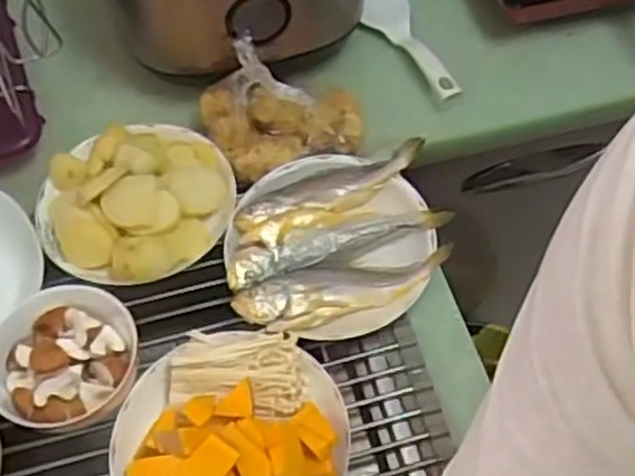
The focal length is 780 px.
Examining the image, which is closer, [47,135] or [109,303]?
[109,303]

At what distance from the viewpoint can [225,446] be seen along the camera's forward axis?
545 mm

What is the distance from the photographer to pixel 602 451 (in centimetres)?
27.2

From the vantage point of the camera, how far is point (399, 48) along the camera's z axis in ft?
2.763

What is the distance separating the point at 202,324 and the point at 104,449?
0.132 meters

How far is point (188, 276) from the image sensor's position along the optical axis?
69.5 cm

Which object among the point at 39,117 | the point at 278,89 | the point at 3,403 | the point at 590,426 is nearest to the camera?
the point at 590,426

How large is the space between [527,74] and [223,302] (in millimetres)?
426

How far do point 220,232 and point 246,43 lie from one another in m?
0.177

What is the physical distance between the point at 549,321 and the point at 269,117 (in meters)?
0.510

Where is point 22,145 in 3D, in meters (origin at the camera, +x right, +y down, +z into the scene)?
(-0.279, -0.088, 0.748)

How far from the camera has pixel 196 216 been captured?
706mm

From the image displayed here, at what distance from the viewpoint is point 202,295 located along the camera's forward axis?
0.696 metres

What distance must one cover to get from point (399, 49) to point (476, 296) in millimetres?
509

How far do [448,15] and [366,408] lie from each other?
47.4 cm

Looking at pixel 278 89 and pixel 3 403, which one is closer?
pixel 3 403

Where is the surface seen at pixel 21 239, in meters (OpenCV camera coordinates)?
(-0.267, 0.001, 0.713)

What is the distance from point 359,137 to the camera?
755 mm

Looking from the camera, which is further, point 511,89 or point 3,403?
point 511,89

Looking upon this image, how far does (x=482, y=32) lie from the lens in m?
0.871

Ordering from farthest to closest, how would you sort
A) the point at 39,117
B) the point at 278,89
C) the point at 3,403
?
the point at 39,117 → the point at 278,89 → the point at 3,403

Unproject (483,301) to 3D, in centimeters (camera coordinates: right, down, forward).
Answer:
(26.7, 10.1, 123.3)

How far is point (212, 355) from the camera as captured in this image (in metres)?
0.610
